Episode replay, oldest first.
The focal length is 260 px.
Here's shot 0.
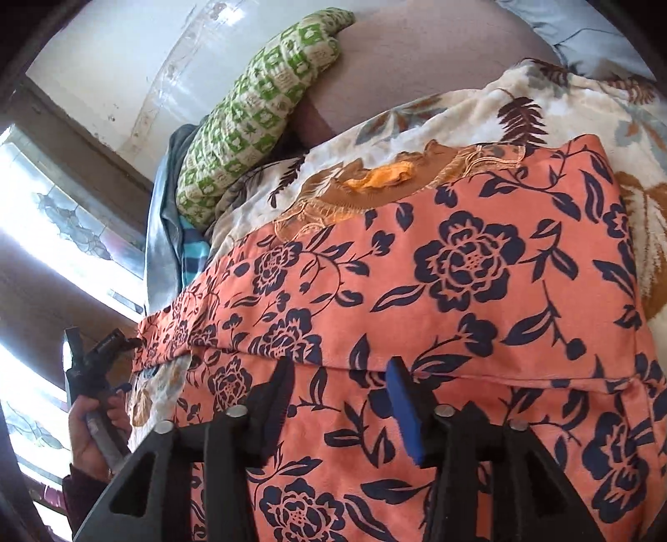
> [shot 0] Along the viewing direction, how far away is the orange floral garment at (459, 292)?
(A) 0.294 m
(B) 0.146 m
(B)
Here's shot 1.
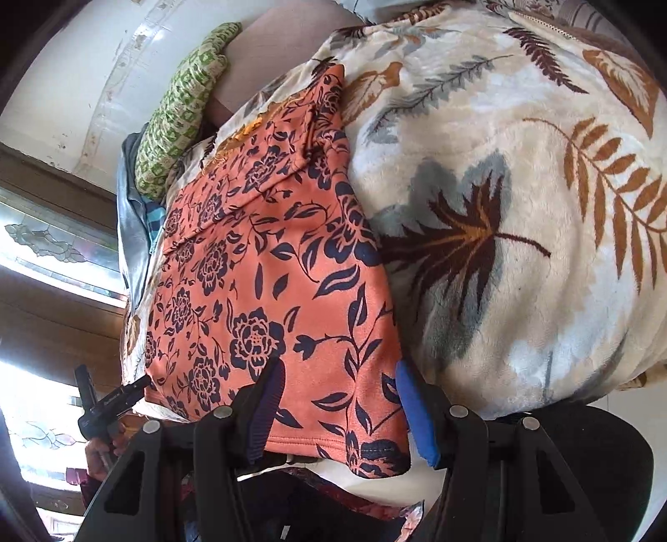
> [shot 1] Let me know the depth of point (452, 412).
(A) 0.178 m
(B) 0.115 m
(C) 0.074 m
(C)
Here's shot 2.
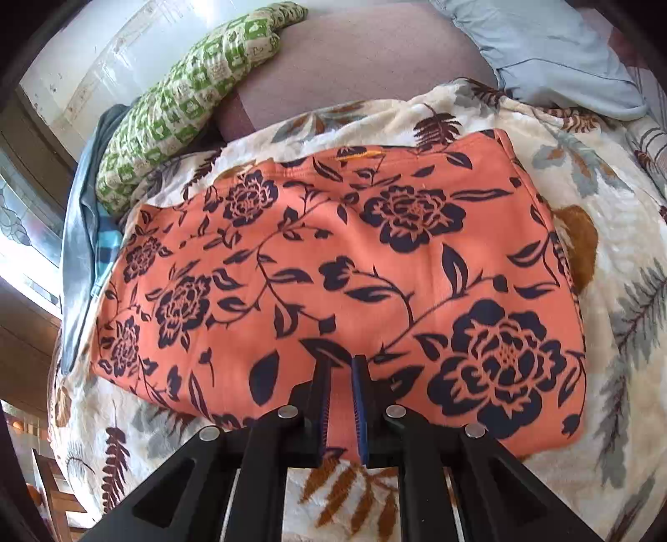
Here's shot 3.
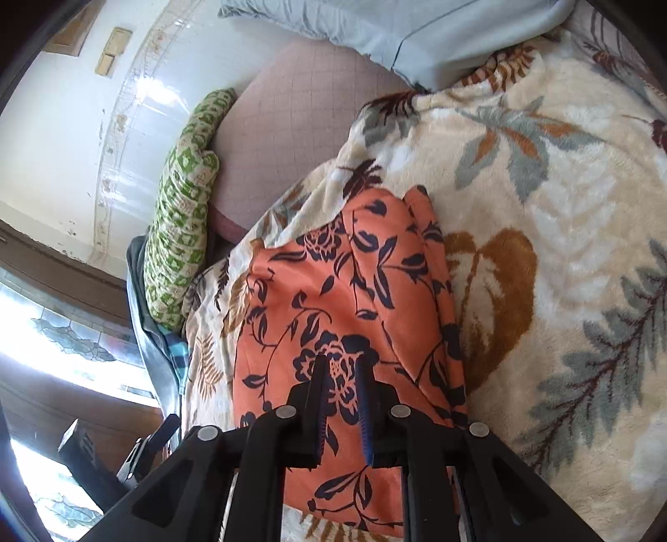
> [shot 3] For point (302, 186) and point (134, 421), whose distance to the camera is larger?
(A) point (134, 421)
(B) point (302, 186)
(A)
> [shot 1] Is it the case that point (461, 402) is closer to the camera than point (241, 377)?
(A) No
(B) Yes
(B)
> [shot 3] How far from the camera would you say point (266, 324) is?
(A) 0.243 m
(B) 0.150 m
(A)
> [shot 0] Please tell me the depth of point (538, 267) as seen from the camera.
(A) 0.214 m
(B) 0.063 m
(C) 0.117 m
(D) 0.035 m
(C)
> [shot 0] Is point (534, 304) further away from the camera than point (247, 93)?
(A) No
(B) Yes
(A)
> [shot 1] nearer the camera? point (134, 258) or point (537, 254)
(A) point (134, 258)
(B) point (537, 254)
(B)
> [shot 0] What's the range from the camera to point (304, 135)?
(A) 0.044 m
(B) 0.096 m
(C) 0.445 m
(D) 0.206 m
(C)
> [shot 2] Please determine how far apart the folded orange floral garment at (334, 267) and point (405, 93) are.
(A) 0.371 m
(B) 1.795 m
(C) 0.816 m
(A)
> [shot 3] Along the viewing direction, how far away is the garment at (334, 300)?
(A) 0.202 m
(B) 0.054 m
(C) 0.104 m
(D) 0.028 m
(A)
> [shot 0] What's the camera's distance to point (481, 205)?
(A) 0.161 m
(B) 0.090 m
(A)
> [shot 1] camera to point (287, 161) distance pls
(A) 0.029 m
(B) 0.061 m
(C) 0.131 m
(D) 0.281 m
(D)
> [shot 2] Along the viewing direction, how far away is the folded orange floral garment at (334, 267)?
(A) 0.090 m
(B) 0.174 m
(B)
